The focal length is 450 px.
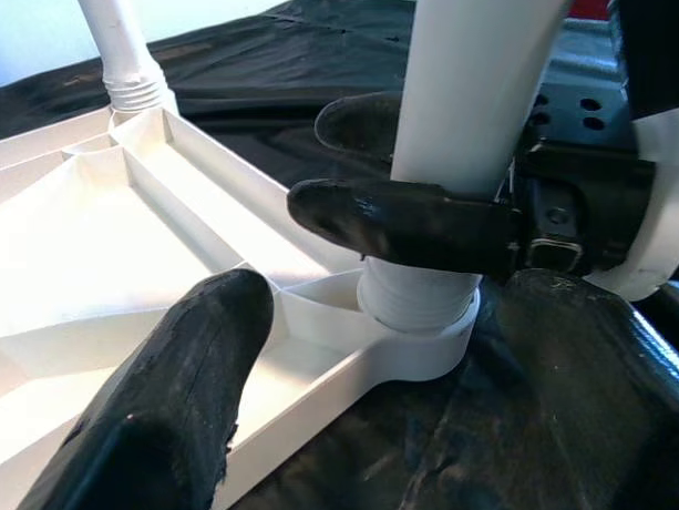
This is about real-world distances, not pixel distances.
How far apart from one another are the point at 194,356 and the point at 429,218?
80 millimetres

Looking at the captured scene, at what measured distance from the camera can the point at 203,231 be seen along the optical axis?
25.8cm

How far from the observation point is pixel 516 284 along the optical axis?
0.10m

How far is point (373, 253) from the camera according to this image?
0.14 m

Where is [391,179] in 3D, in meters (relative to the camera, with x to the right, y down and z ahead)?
(0.017, -0.025, 0.150)

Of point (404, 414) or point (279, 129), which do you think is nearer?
point (404, 414)

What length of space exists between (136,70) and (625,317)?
0.38m

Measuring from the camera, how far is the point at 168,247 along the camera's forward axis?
0.840 ft

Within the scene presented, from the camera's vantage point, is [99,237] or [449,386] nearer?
[449,386]

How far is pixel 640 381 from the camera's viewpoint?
0.198ft

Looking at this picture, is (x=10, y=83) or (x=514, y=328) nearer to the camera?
(x=514, y=328)

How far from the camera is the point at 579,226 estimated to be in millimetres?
122

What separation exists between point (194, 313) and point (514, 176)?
0.329 ft

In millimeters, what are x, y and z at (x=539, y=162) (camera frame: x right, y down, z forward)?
(55, -26, 124)

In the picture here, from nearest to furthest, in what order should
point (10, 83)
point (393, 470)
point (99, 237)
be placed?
point (393, 470)
point (99, 237)
point (10, 83)

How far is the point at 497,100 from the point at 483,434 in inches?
4.93

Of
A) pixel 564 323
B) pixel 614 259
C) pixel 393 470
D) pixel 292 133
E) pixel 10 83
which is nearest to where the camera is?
pixel 564 323

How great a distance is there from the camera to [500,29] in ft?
0.33

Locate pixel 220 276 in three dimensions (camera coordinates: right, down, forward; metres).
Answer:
(-0.024, 0.004, 0.092)

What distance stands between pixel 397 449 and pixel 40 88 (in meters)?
0.48

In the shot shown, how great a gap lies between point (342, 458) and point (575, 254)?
112 mm

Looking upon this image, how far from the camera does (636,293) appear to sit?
124mm

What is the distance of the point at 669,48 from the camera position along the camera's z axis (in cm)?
9.0
